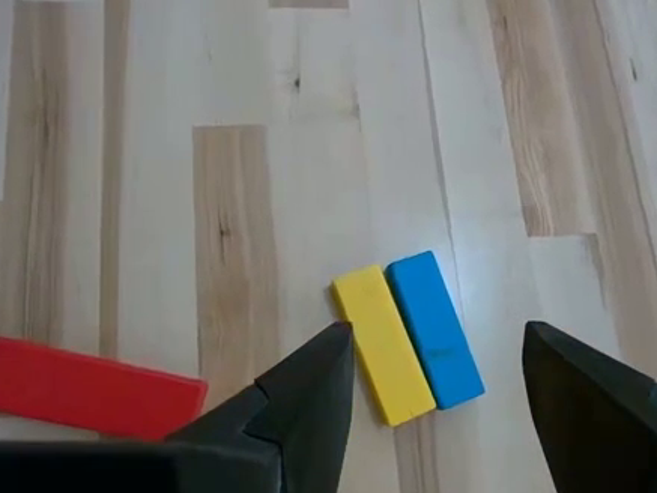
1. To keep the red block seen at (44,384) in the shot while discarding one half, right or left, which half goes?
a. right
b. left
a
2. If a marble started at the red block seen at (44,384) and rolled straight toward the right edge of the photo, would it cross the photo's centre line?
a. yes
b. no
a
3. Discarding the one that sits higher in the picture, which of the blue block seen at (415,278) or the red block seen at (44,384) is kept?
a. the blue block
b. the red block
b
4. Would the blue block seen at (415,278) have a smaller row number than the red block seen at (44,384) in an image array where row 0 is the top?
a. yes
b. no
a
